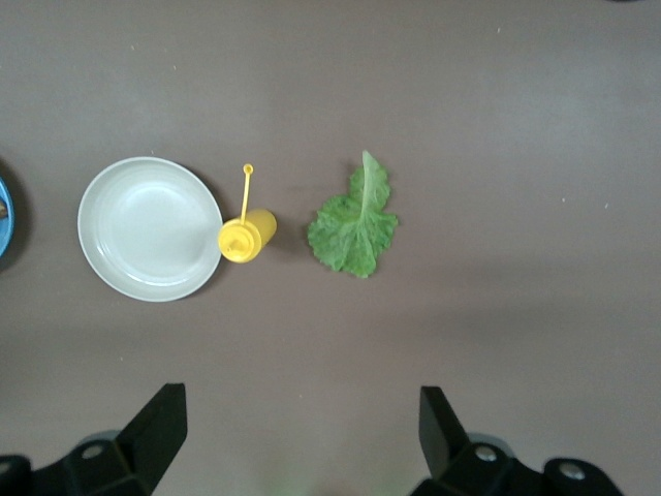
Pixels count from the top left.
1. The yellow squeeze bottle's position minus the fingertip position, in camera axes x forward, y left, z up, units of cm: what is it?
(25.3, 8.0, 7.4)
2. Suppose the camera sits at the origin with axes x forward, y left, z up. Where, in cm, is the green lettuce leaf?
(54.5, -2.9, 3.7)
